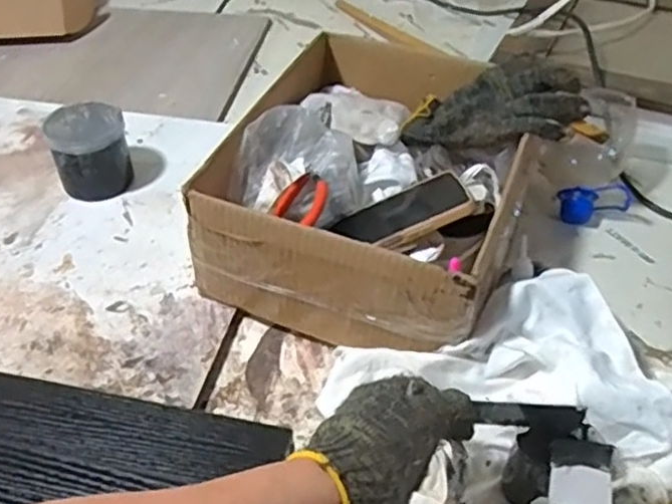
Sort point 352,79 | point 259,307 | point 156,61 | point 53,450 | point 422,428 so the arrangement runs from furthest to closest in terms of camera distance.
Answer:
point 156,61, point 352,79, point 259,307, point 53,450, point 422,428

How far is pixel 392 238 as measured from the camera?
1.890 ft

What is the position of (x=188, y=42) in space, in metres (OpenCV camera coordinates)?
(-0.220, -0.312, 1.012)

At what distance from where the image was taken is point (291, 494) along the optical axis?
1.088 ft

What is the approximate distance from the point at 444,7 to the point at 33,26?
63.3cm

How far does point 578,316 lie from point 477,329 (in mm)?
75

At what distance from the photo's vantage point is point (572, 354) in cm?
51.2

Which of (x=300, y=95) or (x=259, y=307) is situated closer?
(x=259, y=307)

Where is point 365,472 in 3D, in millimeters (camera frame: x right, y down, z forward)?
(15, 112, 351)

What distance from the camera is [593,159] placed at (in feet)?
2.408

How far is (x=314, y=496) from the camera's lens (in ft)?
1.106

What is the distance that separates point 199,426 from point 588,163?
50.0 cm

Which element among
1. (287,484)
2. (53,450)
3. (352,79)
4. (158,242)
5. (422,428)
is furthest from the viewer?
(352,79)

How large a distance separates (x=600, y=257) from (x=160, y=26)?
74.2cm

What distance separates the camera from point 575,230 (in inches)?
28.42

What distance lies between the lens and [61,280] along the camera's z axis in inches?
25.78

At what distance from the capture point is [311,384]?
57.5 centimetres

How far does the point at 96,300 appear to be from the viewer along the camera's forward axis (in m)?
0.633

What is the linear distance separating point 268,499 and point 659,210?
1.970ft

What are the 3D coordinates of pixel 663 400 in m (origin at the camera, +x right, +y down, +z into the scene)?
(0.229, 0.104, 0.488)

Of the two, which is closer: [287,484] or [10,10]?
[287,484]

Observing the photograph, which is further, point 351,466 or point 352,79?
point 352,79

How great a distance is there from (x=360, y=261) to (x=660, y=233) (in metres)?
0.373
